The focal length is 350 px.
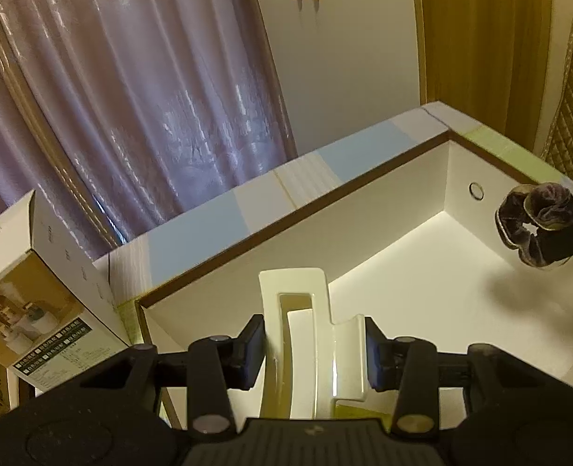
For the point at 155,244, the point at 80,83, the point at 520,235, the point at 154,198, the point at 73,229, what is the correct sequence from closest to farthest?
the point at 520,235 → the point at 155,244 → the point at 80,83 → the point at 73,229 → the point at 154,198

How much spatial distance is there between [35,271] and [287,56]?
3.440ft

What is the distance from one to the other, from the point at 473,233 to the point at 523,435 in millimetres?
363

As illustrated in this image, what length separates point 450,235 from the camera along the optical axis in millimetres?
373

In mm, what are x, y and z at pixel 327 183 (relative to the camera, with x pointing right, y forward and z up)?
(58, 491, 71)

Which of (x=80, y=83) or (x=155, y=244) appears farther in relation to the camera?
(x=80, y=83)

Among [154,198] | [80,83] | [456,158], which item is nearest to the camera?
[456,158]

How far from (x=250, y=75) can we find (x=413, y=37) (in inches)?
33.82

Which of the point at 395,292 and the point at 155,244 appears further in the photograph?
the point at 155,244

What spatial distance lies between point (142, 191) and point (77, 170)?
0.297m

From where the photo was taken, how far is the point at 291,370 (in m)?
0.134

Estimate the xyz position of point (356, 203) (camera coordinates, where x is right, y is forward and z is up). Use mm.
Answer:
(64, 314, 27)

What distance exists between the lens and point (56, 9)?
0.773 metres

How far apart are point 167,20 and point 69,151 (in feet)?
1.913

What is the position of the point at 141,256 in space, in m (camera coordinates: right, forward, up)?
(-0.211, 0.475, -0.033)

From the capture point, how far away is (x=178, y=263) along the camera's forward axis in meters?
0.448

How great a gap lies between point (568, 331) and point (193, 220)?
49.8 cm

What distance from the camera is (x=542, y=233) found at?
177 mm

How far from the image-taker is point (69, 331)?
0.973 ft

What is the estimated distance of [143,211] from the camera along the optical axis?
1399 mm

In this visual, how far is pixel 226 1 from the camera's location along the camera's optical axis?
1027 mm

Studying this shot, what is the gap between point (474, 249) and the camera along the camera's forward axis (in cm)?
35.1

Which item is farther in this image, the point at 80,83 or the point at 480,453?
the point at 80,83
